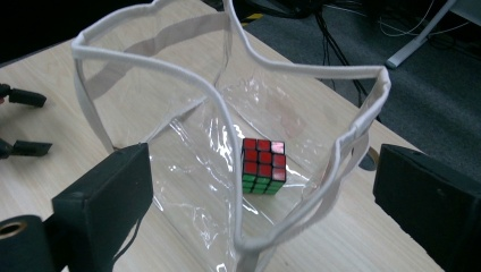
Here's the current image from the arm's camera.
The estimated width of the puzzle cube is 5 cm.
Comparing the bag and the puzzle cube, the smaller distance from the camera belongs to the puzzle cube.
